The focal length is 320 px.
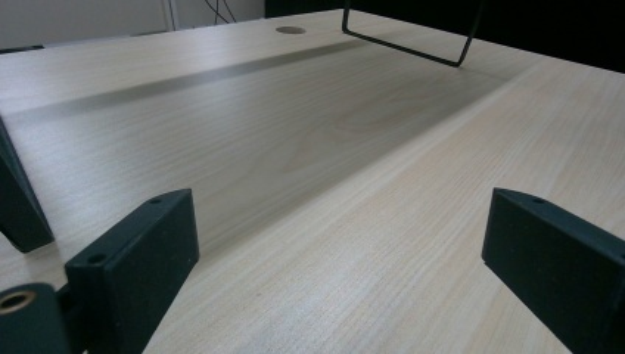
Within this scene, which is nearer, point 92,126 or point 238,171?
point 238,171

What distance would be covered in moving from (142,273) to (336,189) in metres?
0.182

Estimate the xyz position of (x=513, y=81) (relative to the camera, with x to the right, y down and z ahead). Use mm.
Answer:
(297, -141, 470)

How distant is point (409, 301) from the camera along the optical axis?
17.0 centimetres

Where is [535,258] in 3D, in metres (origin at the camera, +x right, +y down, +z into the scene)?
(0.054, 0.020, 0.076)

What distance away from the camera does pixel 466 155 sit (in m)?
0.294

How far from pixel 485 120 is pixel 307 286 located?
29.8cm

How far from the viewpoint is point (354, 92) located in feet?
1.283

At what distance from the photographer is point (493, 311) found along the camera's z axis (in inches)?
6.65

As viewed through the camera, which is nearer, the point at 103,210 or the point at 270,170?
the point at 103,210

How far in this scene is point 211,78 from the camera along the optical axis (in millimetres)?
394

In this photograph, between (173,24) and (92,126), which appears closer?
(92,126)

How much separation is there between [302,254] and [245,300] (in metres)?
0.043

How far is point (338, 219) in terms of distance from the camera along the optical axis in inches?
8.48

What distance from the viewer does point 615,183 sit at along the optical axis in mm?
276

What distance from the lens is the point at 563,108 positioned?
1.330 ft

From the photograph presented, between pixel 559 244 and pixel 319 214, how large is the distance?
0.156 m

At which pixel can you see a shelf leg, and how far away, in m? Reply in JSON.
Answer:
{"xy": [403, 47], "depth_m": 0.566}
